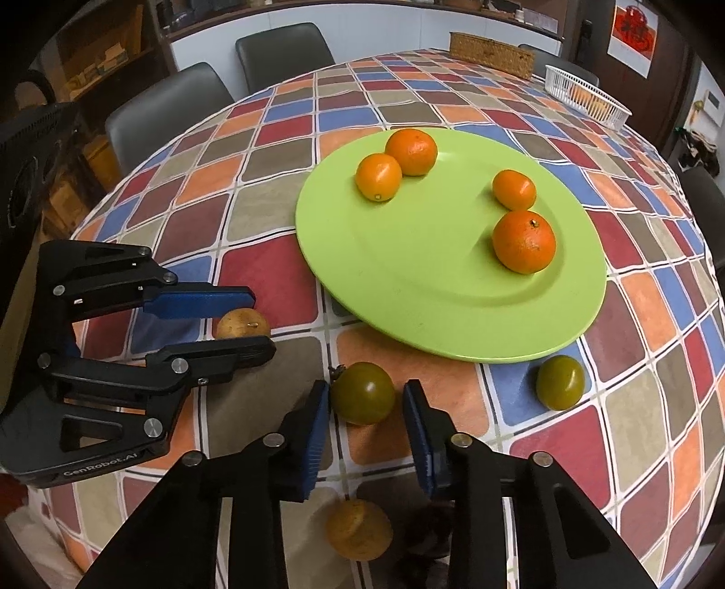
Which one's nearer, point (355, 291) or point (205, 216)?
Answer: Point (355, 291)
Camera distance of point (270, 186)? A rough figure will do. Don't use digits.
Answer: Twenty-one centimetres
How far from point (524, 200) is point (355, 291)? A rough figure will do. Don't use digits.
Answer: Fourteen centimetres
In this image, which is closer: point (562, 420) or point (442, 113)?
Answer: Point (562, 420)
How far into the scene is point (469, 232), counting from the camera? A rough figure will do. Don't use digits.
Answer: Seventeen centimetres
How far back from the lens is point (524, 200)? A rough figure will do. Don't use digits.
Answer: Sixteen centimetres
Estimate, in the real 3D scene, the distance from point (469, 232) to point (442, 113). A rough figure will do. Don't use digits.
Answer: Twenty-three centimetres
